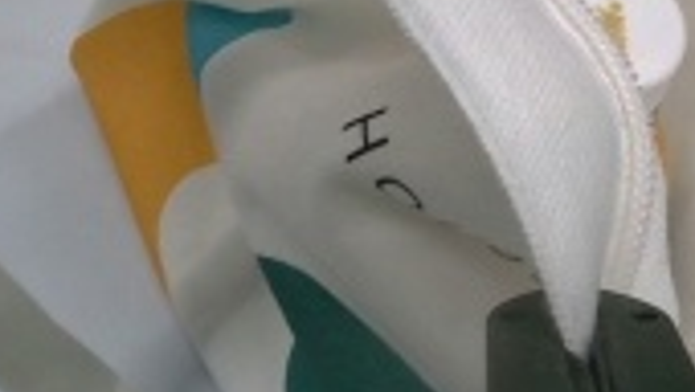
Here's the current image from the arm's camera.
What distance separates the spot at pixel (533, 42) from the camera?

97 millimetres

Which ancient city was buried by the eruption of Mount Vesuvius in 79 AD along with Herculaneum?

Pompeii was buried along with Herculaneum.

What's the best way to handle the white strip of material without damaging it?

Grip it gently and avoid yanking.

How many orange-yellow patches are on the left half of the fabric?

There is one orange-yellow patch on the left half.

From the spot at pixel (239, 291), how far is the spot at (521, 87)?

191 millimetres

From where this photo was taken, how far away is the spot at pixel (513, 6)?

97 millimetres

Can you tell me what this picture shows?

It shows a close-up of crumpled pale fabric with bold colored shapes and some black lettering, with a white strip of material at a dark gripper tip.

